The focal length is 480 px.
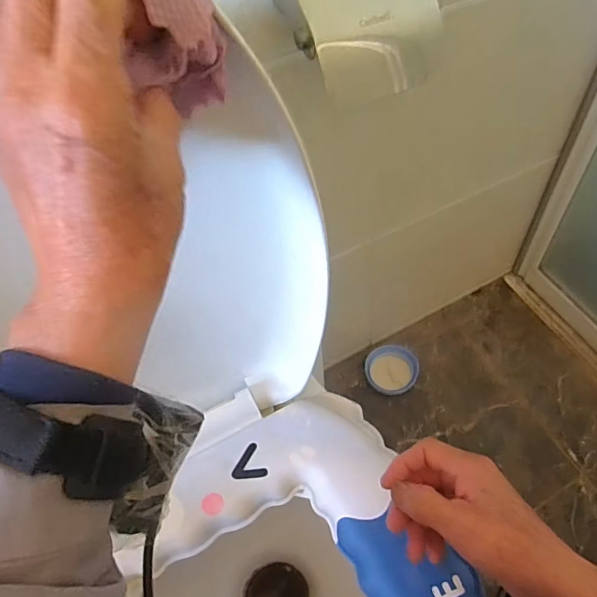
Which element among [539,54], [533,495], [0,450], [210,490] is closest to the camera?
[0,450]

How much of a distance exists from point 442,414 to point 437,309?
0.248 meters

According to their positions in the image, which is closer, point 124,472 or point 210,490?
point 124,472

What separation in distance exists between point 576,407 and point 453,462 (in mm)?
717

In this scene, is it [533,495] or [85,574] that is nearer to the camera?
[85,574]

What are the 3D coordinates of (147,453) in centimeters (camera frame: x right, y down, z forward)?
(-7.3, 7.8, 24.1)

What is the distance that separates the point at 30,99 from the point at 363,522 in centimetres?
38.0

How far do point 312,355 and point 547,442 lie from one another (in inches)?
25.16

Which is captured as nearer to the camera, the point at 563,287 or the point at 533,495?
the point at 533,495

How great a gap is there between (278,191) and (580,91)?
0.631m

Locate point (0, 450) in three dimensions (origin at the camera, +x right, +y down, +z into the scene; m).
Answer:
(-0.112, 0.060, 0.194)

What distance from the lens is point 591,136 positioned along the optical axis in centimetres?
77.0

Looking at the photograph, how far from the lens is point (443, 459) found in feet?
1.069

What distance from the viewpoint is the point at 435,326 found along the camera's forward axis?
1010mm

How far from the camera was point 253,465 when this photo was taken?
0.452 meters

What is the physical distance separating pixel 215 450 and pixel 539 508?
2.106 ft

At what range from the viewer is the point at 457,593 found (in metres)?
0.366

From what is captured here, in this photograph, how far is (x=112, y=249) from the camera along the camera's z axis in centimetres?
22.0

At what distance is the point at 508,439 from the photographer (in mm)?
847

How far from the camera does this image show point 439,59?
572 mm

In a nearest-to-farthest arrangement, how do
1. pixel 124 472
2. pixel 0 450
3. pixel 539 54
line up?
1. pixel 0 450
2. pixel 124 472
3. pixel 539 54

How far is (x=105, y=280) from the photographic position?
0.221m

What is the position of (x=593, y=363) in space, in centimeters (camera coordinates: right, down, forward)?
(61.5, 13.5, 91.1)
